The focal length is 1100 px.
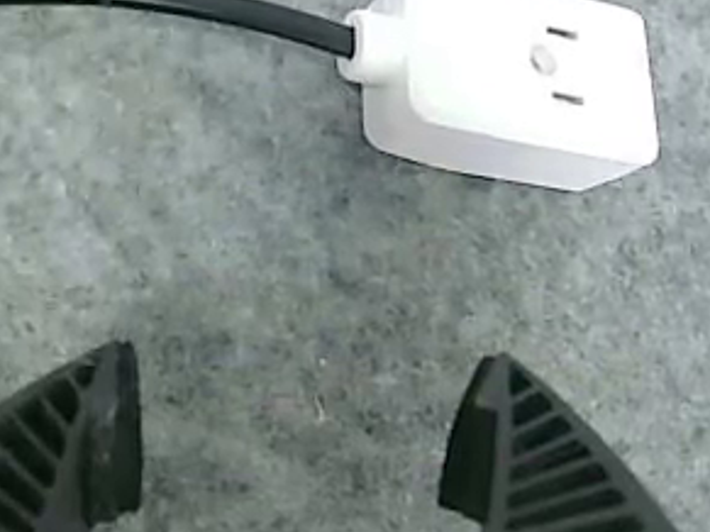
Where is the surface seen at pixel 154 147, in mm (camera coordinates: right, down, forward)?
(-32, -19, 172)

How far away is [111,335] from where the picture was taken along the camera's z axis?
6.40 inches

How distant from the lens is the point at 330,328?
0.18m

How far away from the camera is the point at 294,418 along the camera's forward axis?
173mm

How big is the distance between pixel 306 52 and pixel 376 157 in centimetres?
2.2

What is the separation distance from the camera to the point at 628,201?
0.22 m

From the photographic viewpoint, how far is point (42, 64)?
0.546ft

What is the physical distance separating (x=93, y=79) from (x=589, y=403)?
102mm

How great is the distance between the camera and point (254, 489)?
0.17 m

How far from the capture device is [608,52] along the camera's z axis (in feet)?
0.64

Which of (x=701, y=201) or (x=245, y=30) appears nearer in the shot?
(x=245, y=30)

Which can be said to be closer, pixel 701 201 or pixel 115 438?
pixel 115 438

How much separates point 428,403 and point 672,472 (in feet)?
0.16

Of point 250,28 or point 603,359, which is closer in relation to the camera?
point 250,28

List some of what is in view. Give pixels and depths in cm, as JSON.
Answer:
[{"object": "white socket", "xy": [506, 81], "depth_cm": 18.2}]

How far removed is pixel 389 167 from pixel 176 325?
4.9 centimetres

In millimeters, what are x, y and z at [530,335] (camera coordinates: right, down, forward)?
(30, 12, 198)

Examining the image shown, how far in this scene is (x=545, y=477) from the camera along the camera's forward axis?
0.11m
